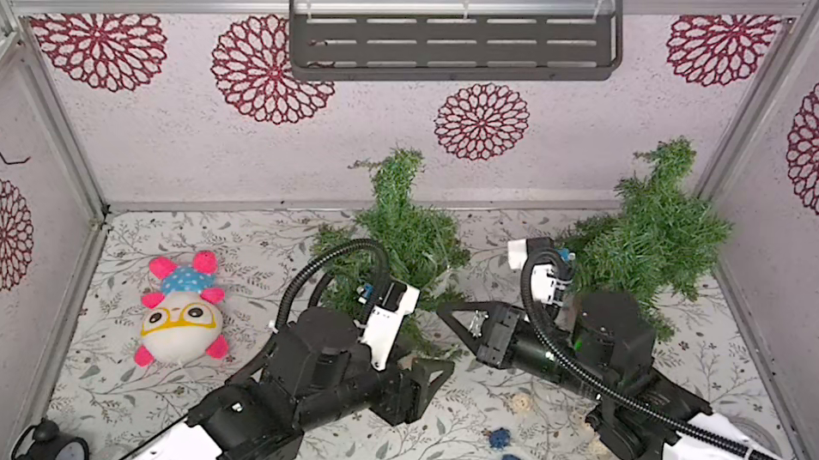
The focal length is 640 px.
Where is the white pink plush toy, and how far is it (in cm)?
(182, 322), 97.5 cm
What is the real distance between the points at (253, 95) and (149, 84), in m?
0.173
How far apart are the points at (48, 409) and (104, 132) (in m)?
0.487
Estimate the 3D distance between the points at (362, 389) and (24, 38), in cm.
78.1
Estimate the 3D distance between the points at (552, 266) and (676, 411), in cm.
18.1
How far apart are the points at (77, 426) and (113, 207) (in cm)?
47.9
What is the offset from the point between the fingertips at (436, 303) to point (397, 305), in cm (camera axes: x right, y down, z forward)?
-4.8, -0.3, -8.7
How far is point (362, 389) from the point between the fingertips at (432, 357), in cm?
12.8
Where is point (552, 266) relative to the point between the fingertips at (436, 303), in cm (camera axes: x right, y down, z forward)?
11.5, -4.2, -6.5
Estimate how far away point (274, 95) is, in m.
1.098
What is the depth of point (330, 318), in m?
0.577
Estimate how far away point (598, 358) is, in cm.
60.0
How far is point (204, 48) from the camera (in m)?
1.023
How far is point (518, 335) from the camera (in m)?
0.666
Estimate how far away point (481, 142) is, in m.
1.178
